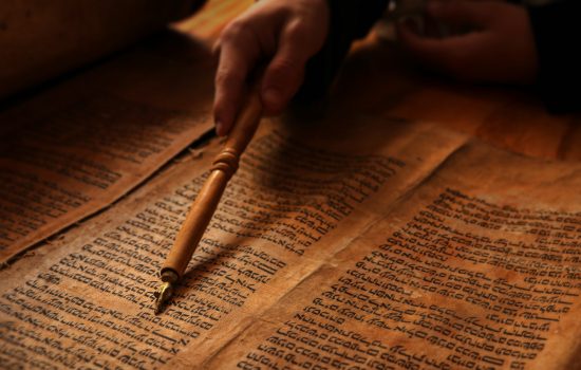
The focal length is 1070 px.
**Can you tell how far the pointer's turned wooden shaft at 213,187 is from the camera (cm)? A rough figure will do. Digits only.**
63

